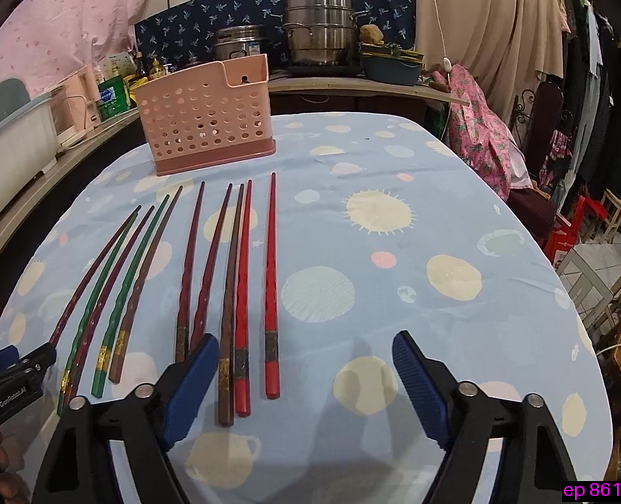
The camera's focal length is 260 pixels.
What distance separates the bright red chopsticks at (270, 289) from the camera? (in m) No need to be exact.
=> about 0.17 m
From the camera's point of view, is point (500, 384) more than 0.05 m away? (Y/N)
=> Y
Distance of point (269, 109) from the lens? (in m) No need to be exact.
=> about 0.31 m
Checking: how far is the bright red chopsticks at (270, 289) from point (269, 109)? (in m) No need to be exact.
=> about 0.26 m
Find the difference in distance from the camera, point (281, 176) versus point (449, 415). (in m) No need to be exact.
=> about 0.23 m
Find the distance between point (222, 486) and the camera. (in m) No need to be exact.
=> about 0.09 m
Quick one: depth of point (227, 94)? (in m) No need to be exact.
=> about 0.28 m
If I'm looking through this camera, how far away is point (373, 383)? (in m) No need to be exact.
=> about 0.13 m
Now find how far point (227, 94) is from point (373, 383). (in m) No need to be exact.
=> about 0.34 m
